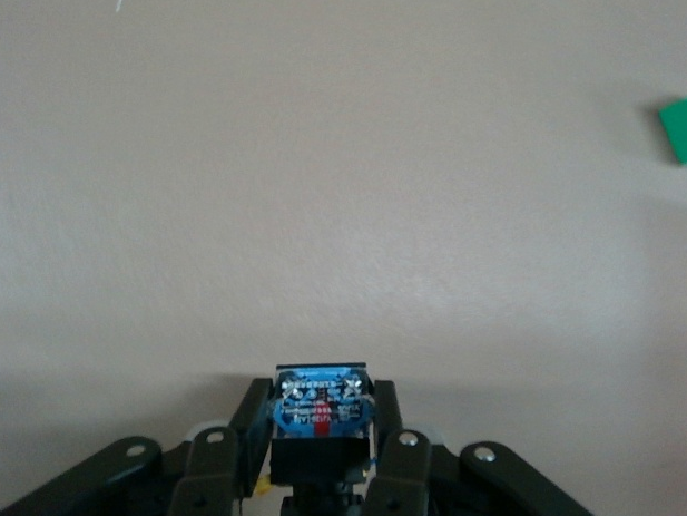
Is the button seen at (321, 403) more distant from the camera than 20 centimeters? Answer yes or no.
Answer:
no
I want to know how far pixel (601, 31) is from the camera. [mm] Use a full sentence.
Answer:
Measured from the camera, pixel (601, 31) is 334 millimeters away.
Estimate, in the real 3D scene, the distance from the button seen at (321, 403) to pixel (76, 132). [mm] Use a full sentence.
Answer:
The button seen at (321, 403) and pixel (76, 132) are 163 millimeters apart.
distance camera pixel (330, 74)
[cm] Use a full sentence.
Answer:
Measured from the camera, pixel (330, 74) is 24.5 centimeters away.
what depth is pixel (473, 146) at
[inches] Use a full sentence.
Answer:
From where the picture was taken, pixel (473, 146) is about 10.7 inches away.
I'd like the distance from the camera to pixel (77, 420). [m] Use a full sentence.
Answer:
Along the camera's viewing axis, pixel (77, 420) is 0.178 meters out.
